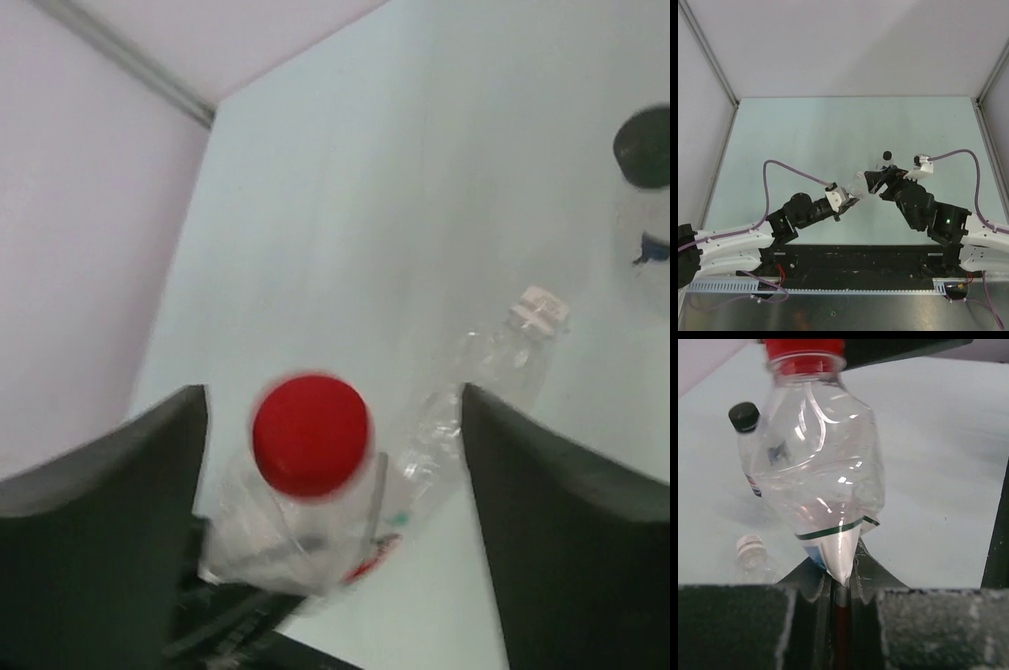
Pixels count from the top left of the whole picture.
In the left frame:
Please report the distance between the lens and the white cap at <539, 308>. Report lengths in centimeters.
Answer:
I'd estimate 35.1 centimeters.
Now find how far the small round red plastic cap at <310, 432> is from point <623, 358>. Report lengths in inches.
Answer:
About 11.3 inches.
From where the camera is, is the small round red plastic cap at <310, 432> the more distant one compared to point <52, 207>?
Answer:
nope
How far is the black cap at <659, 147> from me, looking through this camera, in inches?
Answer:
It's about 8.5 inches away.
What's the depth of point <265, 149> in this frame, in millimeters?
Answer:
759 millimeters.
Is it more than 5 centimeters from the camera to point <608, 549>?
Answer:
yep
